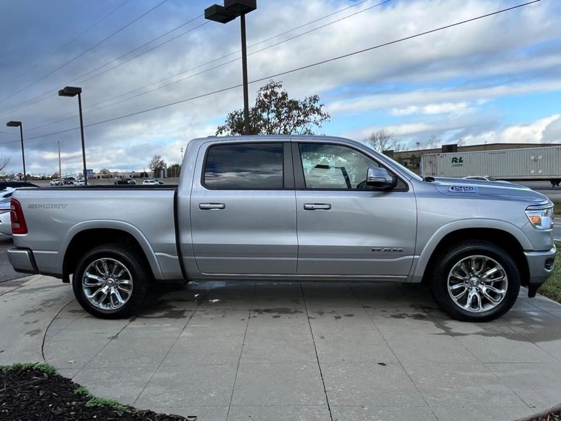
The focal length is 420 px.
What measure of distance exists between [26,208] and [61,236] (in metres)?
0.52

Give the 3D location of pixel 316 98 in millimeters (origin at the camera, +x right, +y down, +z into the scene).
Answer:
(1370, -4285, 16125)

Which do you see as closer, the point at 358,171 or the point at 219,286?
the point at 358,171

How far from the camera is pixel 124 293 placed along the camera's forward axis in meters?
4.85

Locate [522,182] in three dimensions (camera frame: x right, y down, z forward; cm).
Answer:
(2468, -281, 4294)

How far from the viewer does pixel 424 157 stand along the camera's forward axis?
4347 cm

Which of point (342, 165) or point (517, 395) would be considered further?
point (342, 165)

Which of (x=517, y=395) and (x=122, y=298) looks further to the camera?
(x=122, y=298)

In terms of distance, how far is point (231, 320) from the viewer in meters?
4.76

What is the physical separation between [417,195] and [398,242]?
0.54 metres

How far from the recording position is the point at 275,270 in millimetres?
4633

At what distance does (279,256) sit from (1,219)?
9310mm

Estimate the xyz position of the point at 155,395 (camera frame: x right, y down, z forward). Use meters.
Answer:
(-0.94, 1.39, 3.16)

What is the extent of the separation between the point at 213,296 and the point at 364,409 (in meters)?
3.18

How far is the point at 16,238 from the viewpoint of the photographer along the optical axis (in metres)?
4.81

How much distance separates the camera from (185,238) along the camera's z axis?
4.64 metres

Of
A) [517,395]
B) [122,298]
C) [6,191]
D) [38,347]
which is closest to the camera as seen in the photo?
[517,395]

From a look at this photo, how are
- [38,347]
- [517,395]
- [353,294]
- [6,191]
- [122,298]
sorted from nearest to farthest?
[517,395] → [38,347] → [122,298] → [353,294] → [6,191]

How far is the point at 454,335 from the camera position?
167 inches

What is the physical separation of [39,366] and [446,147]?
61.7m

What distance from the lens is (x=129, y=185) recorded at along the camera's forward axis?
504cm

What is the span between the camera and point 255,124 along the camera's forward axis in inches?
595

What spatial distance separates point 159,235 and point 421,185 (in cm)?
290
